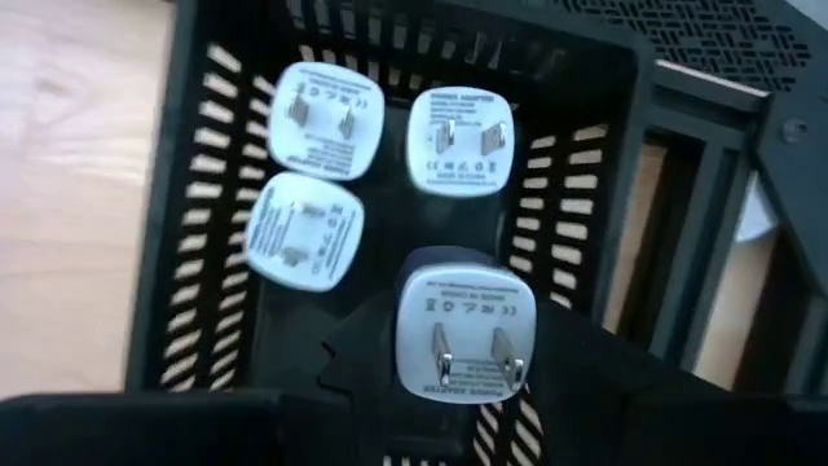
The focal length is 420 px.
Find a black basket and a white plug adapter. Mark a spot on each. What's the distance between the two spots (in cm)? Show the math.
Black basket: pixel (221, 194), depth ≈ 11.9 cm
White plug adapter: pixel (466, 329), depth ≈ 9.2 cm
Offset in the image plane ≈ 7.4 cm
Depth offset = 11.9 − 9.2 = 2.7 cm
Total distance = √(offset in the image plane² + depth offset²) = √(7.4² + 2.7²) = 7.9 cm
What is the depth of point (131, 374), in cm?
9.8
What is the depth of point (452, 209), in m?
0.15
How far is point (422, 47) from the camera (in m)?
0.12
